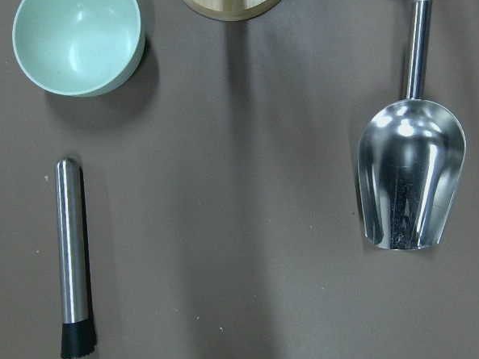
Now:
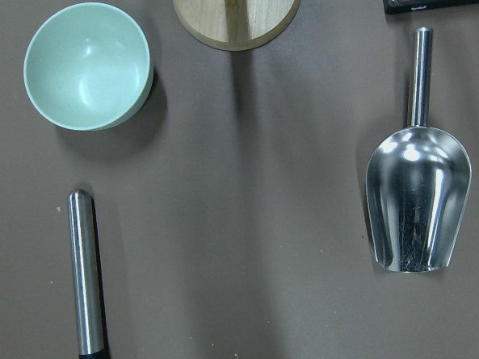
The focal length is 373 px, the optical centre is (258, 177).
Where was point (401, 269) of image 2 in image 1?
[391, 247]
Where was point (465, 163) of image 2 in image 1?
[460, 139]
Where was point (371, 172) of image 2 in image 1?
[363, 147]
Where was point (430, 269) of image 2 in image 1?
[420, 246]
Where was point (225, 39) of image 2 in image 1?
[220, 9]
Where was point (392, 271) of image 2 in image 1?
[382, 248]
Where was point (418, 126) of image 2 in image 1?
[413, 99]
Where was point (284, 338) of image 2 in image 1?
[270, 313]
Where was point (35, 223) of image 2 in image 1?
[23, 191]
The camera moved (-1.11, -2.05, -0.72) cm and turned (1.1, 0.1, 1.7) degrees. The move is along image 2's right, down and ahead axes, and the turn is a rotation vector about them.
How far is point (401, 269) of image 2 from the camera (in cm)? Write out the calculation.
Match in image 1: (391, 247)
Lens distortion: small
Corrected for the turn = (391, 247) rotated by (-1.1, -0.1, -1.7) degrees = (393, 250)
Disparity in y = 250 - 269 = -19 px
Pixels from centre = 250 - 177 = 73 px
Depth = (focal length · move down - pixels from centre · move ahead) / disparity = (373 · (-2.05) - 73 · (-0.72)) / (-19) = (-764.65 - (-52.56)) / (-19) = -712.09 / (-19) = 37.5 cm
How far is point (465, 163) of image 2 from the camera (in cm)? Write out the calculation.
Match in image 1: (460, 139)
Lens distortion: small
Corrected for the turn = (460, 139) rotated by (-1.1, -0.1, -1.7) degrees = (458, 140)
Disparity in y = 140 - 163 = -23 px
Pixels from centre = 140 - 177 = -37 px
Depth = (focal length · move down - pixels from centre · move ahead) / disparity = (373 · (-2.05) - (-37) · (-0.72)) / (-23) = (-764.65 - 26.64) / (-23) = -791.29 / (-23) = 34.4 cm
